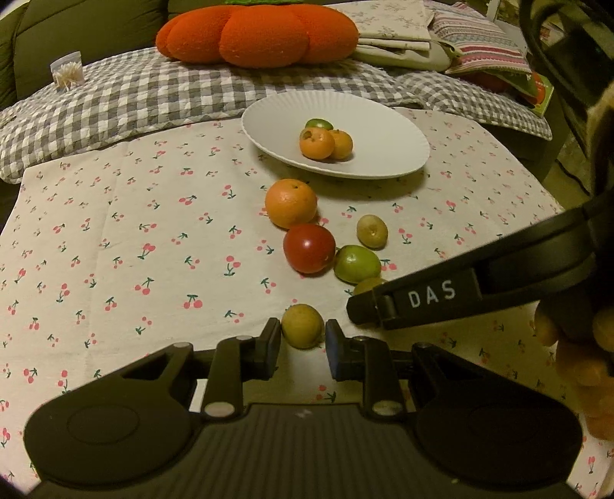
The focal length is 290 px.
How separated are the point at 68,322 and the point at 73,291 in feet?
0.10

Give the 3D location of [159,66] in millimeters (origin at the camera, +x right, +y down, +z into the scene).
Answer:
(-247, -331, 366)

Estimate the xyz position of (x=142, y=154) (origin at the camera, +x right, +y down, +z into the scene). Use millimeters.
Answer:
(-203, -131, 305)

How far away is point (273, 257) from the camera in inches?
8.67

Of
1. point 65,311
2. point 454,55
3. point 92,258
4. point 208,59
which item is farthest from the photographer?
point 454,55

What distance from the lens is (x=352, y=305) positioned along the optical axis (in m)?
0.18

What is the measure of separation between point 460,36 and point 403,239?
0.67 m

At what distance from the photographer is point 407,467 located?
1.62 inches

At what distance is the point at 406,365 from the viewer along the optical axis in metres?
0.09

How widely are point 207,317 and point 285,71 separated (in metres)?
0.40

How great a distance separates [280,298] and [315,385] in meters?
0.07

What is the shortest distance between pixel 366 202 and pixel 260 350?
0.20 metres

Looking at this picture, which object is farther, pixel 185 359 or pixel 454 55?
pixel 454 55

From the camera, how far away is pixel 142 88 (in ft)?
1.03

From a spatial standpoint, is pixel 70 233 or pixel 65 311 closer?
pixel 65 311

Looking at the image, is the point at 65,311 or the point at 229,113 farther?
the point at 229,113

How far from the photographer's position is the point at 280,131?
0.31m

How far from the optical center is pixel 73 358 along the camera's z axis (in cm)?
14.9

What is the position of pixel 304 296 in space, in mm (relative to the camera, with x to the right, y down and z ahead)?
(1, 27, 201)

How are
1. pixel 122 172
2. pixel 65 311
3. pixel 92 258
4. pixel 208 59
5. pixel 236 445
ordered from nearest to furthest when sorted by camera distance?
1. pixel 236 445
2. pixel 65 311
3. pixel 92 258
4. pixel 122 172
5. pixel 208 59

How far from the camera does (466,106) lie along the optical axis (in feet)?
1.54

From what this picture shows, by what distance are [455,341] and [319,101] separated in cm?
34.0

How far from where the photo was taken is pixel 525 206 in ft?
1.02
